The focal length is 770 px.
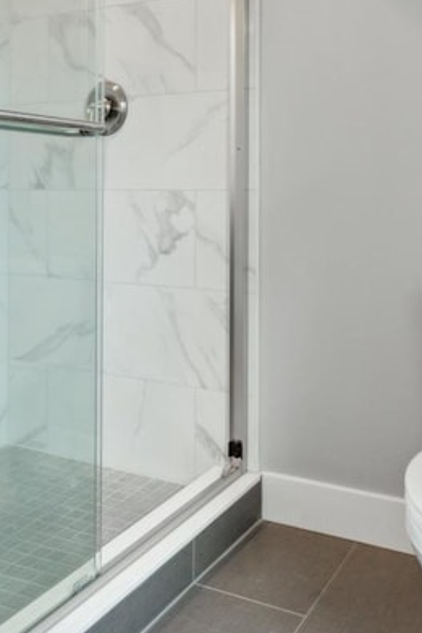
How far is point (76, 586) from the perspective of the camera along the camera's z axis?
1665 millimetres

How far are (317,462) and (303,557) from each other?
24 cm

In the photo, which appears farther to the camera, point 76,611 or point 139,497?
point 139,497

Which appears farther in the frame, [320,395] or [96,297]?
[320,395]

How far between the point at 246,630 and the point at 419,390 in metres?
0.68

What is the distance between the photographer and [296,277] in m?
2.15

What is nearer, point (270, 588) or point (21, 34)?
point (21, 34)

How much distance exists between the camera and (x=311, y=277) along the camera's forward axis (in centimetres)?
213

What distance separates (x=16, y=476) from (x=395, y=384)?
0.96 m

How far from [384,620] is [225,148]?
121cm

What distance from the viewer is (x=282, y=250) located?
2153 millimetres

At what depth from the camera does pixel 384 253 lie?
6.57 ft

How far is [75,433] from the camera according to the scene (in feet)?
5.72

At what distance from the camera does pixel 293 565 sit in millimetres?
2054

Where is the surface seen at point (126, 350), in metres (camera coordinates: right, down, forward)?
(-0.26, 0.09, 2.47)

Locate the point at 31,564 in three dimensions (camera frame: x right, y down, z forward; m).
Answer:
(-0.34, 0.44, 1.59)

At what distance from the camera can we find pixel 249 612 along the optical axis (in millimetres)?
1853

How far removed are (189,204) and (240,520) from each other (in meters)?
0.86

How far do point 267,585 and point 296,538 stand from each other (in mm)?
252

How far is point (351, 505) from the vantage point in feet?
7.12

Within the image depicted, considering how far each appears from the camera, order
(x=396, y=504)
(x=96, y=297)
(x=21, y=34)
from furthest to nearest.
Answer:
(x=396, y=504) > (x=96, y=297) > (x=21, y=34)

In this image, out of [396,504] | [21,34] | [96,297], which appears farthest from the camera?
[396,504]

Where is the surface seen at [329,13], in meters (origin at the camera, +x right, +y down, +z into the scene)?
(0.32, -0.81, 1.95)
